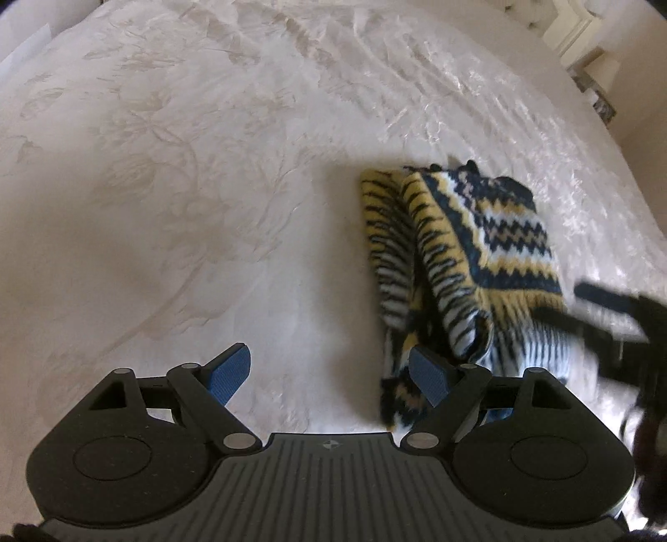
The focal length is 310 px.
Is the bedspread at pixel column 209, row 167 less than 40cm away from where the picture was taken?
Yes.
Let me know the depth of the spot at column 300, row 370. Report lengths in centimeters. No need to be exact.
Around 20cm.
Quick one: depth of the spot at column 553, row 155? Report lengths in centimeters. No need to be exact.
Around 47cm.
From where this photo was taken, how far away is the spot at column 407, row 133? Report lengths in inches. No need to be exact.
Around 13in.
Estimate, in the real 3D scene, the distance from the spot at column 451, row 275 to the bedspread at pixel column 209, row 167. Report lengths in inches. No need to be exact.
Around 8in.
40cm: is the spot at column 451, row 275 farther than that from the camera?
No.
